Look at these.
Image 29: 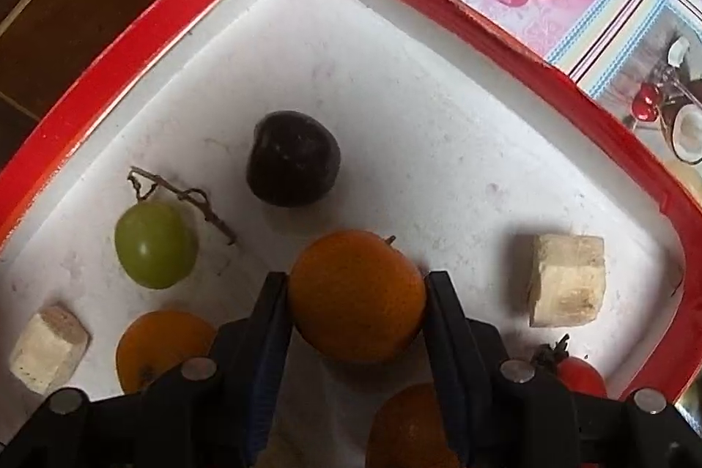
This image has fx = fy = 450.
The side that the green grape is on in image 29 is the left.
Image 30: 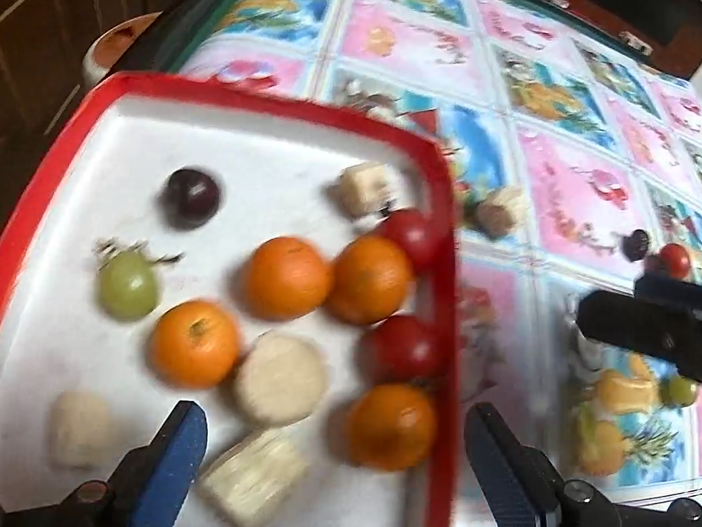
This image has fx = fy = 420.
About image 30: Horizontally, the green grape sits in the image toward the left.
